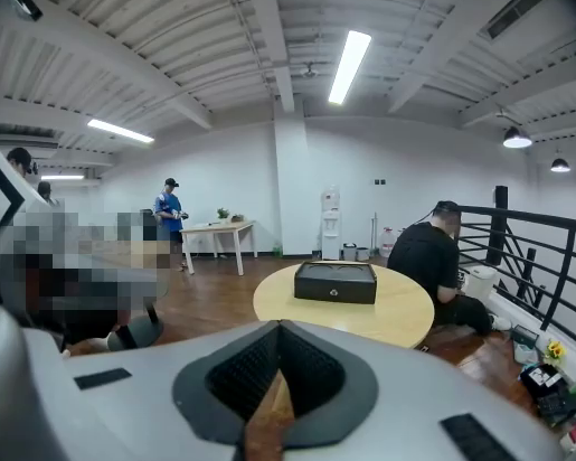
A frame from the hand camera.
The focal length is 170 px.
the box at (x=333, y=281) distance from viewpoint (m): 0.48
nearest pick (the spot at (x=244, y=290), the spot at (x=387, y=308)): spot at (x=387, y=308)
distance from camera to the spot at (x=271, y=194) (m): 3.20
